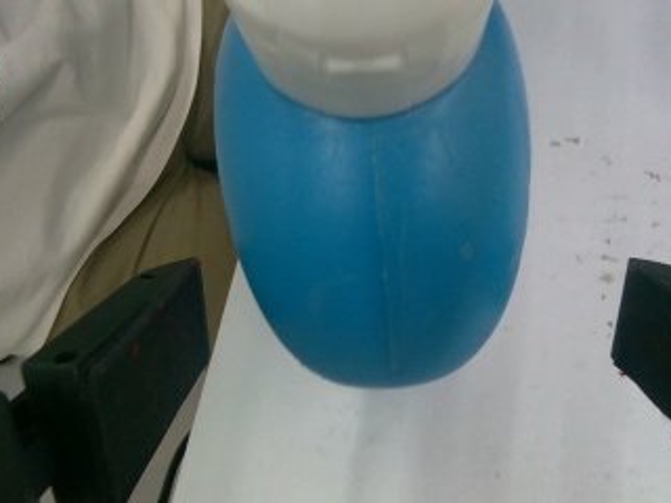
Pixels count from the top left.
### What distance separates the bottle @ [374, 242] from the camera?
6.2 centimetres

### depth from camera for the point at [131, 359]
7.0 centimetres

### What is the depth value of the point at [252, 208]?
6.8 centimetres

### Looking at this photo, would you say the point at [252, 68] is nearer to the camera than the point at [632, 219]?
yes

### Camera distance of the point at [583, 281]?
21.7 centimetres

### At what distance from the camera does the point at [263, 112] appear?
6.2 centimetres

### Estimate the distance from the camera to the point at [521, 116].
6.8 centimetres

